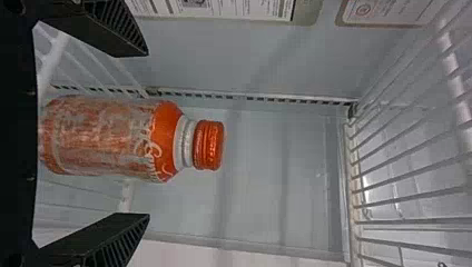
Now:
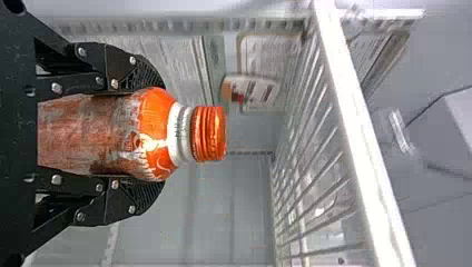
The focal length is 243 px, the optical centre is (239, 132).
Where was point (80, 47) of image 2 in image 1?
moved
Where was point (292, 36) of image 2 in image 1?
out of view
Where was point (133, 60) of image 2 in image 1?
out of view
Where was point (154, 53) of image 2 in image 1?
out of view
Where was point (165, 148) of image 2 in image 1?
moved
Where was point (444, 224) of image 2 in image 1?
out of view
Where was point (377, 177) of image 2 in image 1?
out of view
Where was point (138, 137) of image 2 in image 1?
moved
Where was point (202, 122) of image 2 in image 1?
moved
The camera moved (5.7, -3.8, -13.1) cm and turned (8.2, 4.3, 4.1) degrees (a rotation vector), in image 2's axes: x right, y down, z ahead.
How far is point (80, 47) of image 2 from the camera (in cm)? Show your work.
Match in image 1: it moved, so can't triangulate
Estimated depth ≈ 10.7 cm
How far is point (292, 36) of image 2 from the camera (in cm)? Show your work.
Match in image 1: out of view, so can't triangulate
Estimated depth ≈ 23.0 cm
